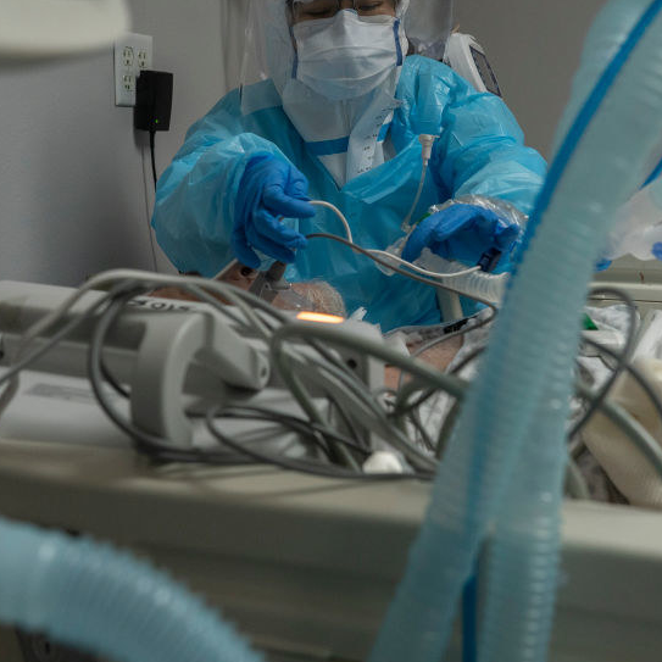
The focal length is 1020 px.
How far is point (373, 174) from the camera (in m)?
1.586
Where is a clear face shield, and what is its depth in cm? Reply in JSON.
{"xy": [323, 1], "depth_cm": 157.1}
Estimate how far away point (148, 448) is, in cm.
71.7
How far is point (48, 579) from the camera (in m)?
0.531
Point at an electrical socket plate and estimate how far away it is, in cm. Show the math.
Position in the image: (131, 66)
Edges: (121, 105), (138, 34)
Size in the image = √((138 − 121)² + (105 − 34)²) = 73 px
Physical size ≈ 11.2 cm
Depth = focal length × physical size ÷ size in the image = 1020 × 11.2 ÷ 73 = 156.5 cm
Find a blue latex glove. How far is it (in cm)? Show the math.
Position in the image: (267, 209)
Edges: (261, 266), (274, 154)
Size in the image = √((274 − 261)² + (266 − 154)²) = 113 px
Physical size ≈ 15.4 cm
Depth = focal length × physical size ÷ size in the image = 1020 × 15.4 ÷ 113 = 139.0 cm
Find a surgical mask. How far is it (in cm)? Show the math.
Position in the image: (345, 53)
Edges: (293, 66), (401, 43)
Size in the image = √((401 − 293)² + (66 − 43)²) = 110 px
Physical size ≈ 16.7 cm
Depth = focal length × physical size ÷ size in the image = 1020 × 16.7 ÷ 110 = 154.9 cm
